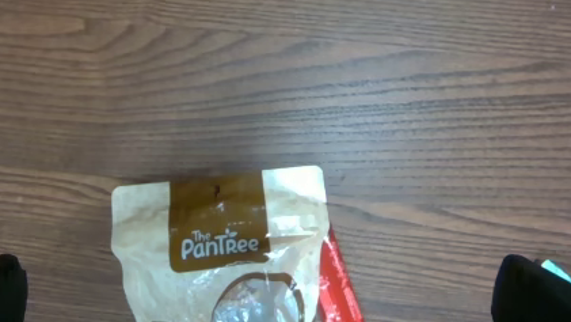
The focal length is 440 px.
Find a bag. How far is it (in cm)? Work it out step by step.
Position in the image: (227, 260)
Edges: (122, 267), (318, 267)
Apparent size = 318 - 122 = 196 px
True size ≈ 14.1 cm
Distance from the camera = focal length × true size / apparent size = 440 × 14.1 / 196 = 31.7 cm
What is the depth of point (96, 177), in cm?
34.1
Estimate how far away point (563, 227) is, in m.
0.330
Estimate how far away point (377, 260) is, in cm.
33.1
